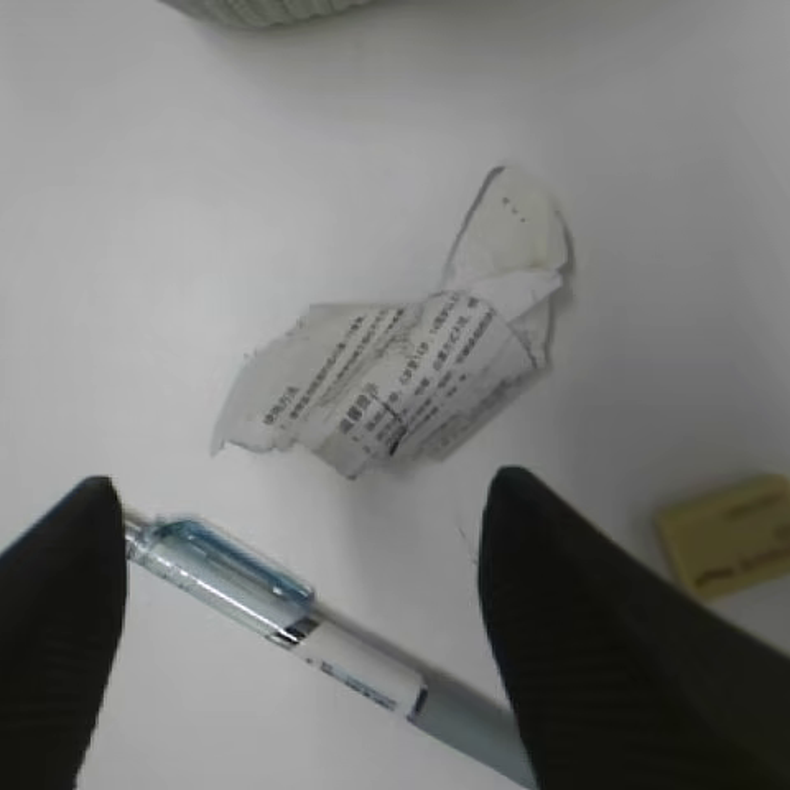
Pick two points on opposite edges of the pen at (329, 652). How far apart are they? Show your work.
Physical size ≈ 1.5 cm
Edges: (318, 671), (348, 620)
Apparent size = √((348 − 318)² + (671 − 620)²) = 59 px
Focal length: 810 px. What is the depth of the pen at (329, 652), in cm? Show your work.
Distance = focal length × physical size / apparent size = 810 × 1.5 / 59 = 20.6 cm
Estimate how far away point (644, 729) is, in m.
0.070
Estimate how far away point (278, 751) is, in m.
0.213
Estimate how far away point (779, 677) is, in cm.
7.0
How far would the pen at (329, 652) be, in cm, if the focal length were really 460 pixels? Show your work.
Distance = focal length × physical size / apparent size = 460 × 1.5 / 59 = 11.7 cm
